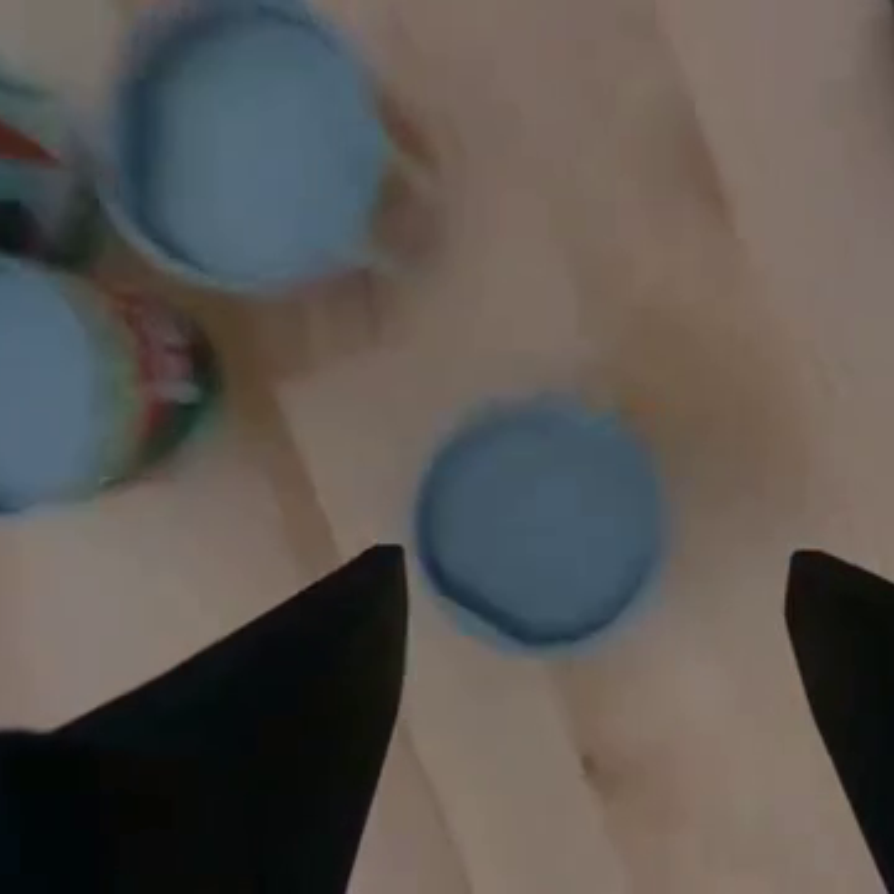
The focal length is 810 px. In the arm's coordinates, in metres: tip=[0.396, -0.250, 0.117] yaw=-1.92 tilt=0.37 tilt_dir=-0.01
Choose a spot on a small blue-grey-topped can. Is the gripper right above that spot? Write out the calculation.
Small blue-grey-topped can: at (540, 507)
Going straight down, the gripper lands at: (631, 529)
Offset right in the image ≈ -0.023 m
Offset up in the image ≈ 0.004 m
Image right, in the arm's axes = (cos(yaw), sin(yaw)) = (cos(-1.92), sin(-1.92)) = (-0.342, -0.940)
Image up, in the arm's axes = (-sin(yaw), cos(yaw)) = (0.940, -0.342)
Move = offset right × image right + offset up × image up = -0.023 × (-0.342, -0.940) + 0.004 × (0.940, -0.342) = (0.012, 0.020) m
New position = tip + move = (0.396, -0.250) + (0.012, 0.020) = (0.408, -0.230) m
Length of the move = √(0.012² + 0.020²) = 0.023 m
Lined up (within 0.02 m)? 0.023 ≥ 0.02, so no
